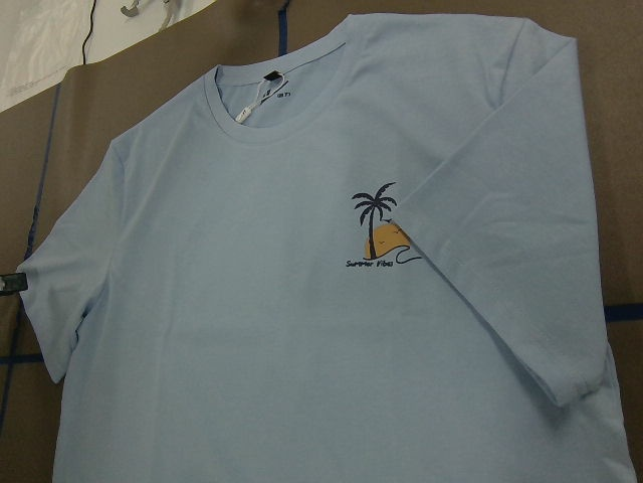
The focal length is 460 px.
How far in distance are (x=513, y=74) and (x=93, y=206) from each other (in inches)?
19.01

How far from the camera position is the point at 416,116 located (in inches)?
15.16

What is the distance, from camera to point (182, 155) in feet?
1.683

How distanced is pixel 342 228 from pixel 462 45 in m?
0.180

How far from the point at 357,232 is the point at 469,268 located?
0.097 m

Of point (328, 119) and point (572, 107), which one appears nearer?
point (572, 107)

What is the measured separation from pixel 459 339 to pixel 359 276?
9.1 cm

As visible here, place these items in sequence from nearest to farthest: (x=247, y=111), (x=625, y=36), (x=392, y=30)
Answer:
(x=625, y=36)
(x=392, y=30)
(x=247, y=111)

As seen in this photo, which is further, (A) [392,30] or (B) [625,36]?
(A) [392,30]

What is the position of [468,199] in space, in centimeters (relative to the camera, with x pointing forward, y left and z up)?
(34.3, -10.8, 3.0)

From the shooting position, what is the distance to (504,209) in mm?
329

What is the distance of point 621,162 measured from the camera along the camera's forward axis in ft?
0.998

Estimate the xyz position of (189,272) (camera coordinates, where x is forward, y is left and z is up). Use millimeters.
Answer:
(461, 132, -32)

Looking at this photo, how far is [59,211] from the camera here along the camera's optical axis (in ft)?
1.966

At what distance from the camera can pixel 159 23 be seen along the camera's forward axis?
0.790 meters

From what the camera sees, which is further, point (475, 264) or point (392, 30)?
point (392, 30)

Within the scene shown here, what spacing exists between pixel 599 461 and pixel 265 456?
0.763 ft

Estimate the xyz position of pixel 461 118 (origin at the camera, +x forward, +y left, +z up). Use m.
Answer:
(0.366, -0.109, 0.096)

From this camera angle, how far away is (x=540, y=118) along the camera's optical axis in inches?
13.16

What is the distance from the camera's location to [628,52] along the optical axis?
320mm

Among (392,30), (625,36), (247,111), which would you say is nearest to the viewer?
(625,36)

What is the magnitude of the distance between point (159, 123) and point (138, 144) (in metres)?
0.038

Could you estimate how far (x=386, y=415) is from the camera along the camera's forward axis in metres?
0.331
